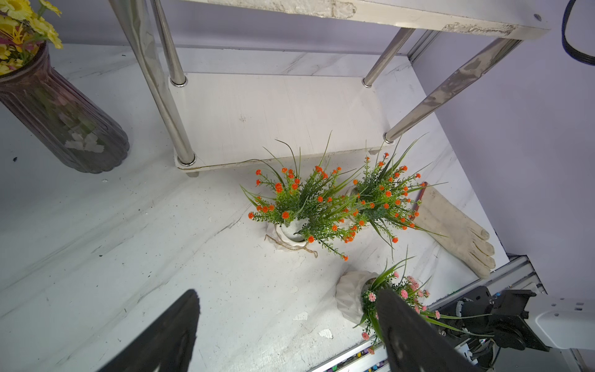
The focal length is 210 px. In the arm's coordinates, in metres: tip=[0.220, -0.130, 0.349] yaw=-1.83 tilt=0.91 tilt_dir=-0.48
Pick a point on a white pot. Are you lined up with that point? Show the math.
White pot: pixel (352, 282)
Going straight down, the gripper lands at: (243, 286)
Offset right in the image ≈ 0.196 m
Offset up in the image ≈ 0.006 m
Image right, in the arm's axes = (cos(yaw), sin(yaw)) = (cos(-1.83), sin(-1.83)) = (-0.256, -0.967)
Image up, in the arm's axes = (-sin(yaw), cos(yaw)) = (0.967, -0.256)
Move = offset right × image right + offset up × image up = 0.196 × (-0.256, -0.967) + 0.006 × (0.967, -0.256) = (-0.044, -0.191) m
Goal = tip + move = (0.220, -0.130) + (-0.044, -0.191) = (0.176, -0.321) m
Length of the move = √((-0.044)² + (-0.191)²) = 0.196 m
Lined up (within 0.02 m)? 0.196 ≥ 0.02, so no
